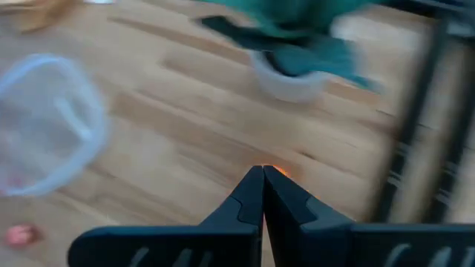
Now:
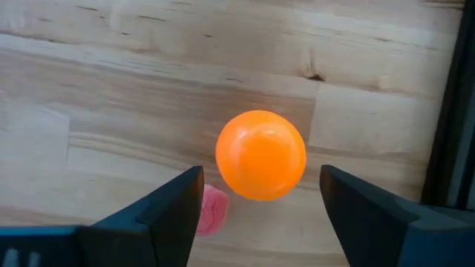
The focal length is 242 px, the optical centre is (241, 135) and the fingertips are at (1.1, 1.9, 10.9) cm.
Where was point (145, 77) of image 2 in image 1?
[218, 135]
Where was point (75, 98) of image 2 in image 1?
[180, 136]
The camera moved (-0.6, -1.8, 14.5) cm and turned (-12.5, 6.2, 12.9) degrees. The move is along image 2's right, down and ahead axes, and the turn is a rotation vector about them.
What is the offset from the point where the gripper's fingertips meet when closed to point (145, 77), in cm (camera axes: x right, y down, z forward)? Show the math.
In image 1: (218, 135)
Lens distortion: small
With the camera's turn undone = (218, 135) rotated by (12.5, -6.2, -12.9) degrees = (185, 90)
Disparity in x = 185 - 145 = 40 px
Pixels from centre = 185 - 241 = -56 px
Depth = (focal length * move right - pixels from centre * move ahead) / disparity = (242 * (-0.6) - (-56) * 14.5) / 40 = (-145.2 - (-812)) / 40 = 666.8 / 40 = 16.7 cm
Right of the camera = (x - centre x) * depth / focal length = (145 - 241) * 16.7 / 242 = -6.6 cm
Down from the camera = (y - centre y) * depth / focal length = (77 - 135) * 16.7 / 242 = -4.0 cm
Offset = (right, down, depth) - fingertips = (-6.6, -4.0, 16.7) - (1.1, 1.9, 10.9) = (-7.7, -5.9, 5.8) cm
Would the fingertips close on that exact spot? no
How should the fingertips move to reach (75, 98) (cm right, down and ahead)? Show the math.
In image 1: (180, 136)
Lens distortion: small
With the camera's turn undone = (180, 136) rotated by (12.5, -6.2, -12.9) degrees = (146, 99)
Disparity in x = 146 - 75 = 71 px
Pixels from centre = 146 - 241 = -95 px
Depth = (focal length * move right - pixels from centre * move ahead) / disparity = (242 * (-0.6) - (-95) * 14.5) / 71 = (-145.2 - (-1377.5)) / 71 = 1232.3 / 71 = 17.4 cm
Right of the camera ~ -12.1 cm
Down from the camera ~ -2.7 cm
Offset = (right, down, depth) - fingertips = (-12.1, -2.7, 17.4) - (1.1, 1.9, 10.9) = (-13.2, -4.6, 6.5) cm
Would the fingertips close on that exact spot? no
